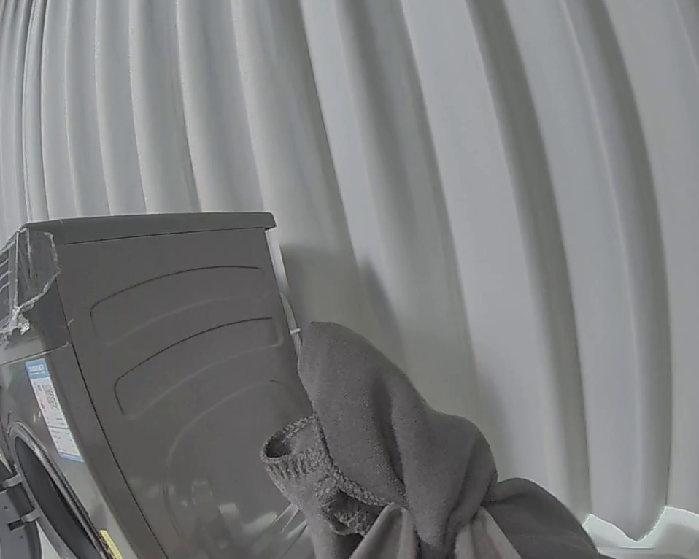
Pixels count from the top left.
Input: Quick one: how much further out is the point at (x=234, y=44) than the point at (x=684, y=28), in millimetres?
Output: 477 mm.
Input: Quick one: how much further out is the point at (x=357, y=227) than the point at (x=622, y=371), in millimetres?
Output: 245 mm.
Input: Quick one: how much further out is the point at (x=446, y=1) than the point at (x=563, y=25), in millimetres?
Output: 90 mm.
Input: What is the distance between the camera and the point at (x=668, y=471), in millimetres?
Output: 545 mm.
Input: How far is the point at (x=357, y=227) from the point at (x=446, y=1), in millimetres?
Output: 483 mm.
